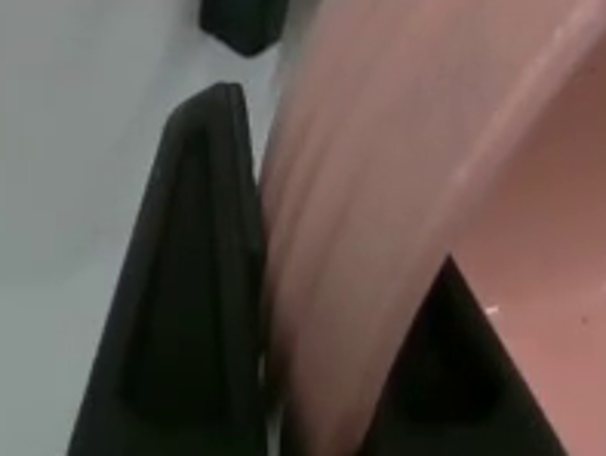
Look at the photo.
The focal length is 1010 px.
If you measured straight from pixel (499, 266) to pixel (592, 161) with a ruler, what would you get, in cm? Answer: Around 2.0 cm.
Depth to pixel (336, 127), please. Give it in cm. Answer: Around 8.5 cm.
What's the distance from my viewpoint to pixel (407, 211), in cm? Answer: Around 7.3 cm.
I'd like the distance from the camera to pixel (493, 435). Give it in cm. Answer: Around 7.8 cm.
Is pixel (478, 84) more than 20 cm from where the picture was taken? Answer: No.
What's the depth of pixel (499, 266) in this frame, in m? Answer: Around 0.155 m.
